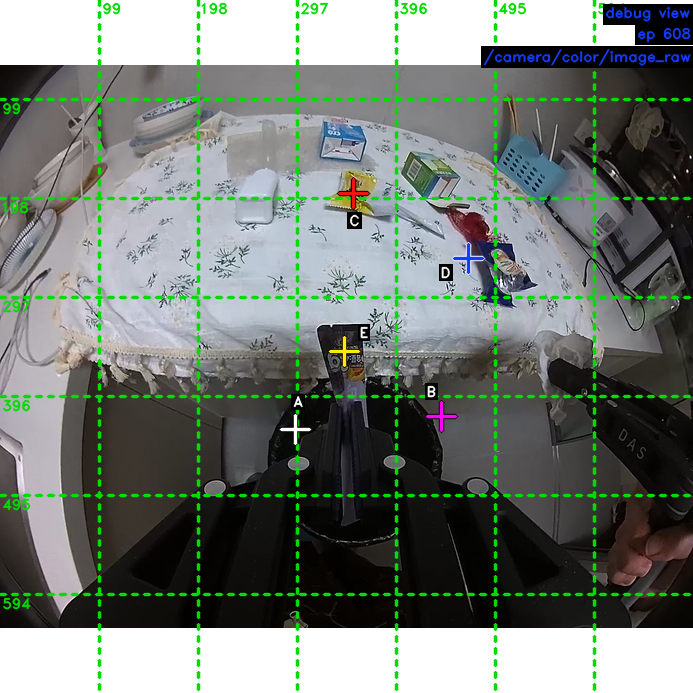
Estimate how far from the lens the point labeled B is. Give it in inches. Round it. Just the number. 43
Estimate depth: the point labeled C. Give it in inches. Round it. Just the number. 12
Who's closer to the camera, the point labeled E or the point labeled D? point labeled E
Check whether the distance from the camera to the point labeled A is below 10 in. no
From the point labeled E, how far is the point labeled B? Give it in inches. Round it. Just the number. 43
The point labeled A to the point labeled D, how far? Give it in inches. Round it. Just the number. 14
